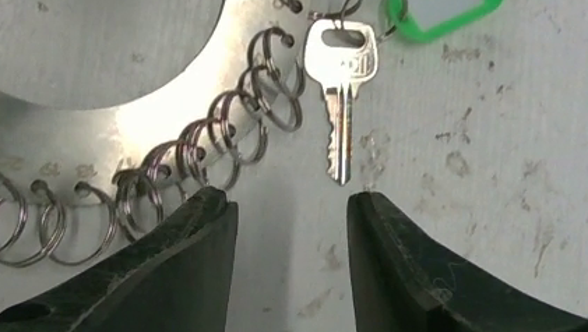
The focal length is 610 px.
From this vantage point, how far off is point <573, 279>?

approximately 228 mm

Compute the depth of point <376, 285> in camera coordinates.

approximately 103 mm

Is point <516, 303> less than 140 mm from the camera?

yep

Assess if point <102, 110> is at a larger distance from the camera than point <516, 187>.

nope

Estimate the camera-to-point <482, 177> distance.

approximately 215 mm

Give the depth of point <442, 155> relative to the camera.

approximately 210 mm

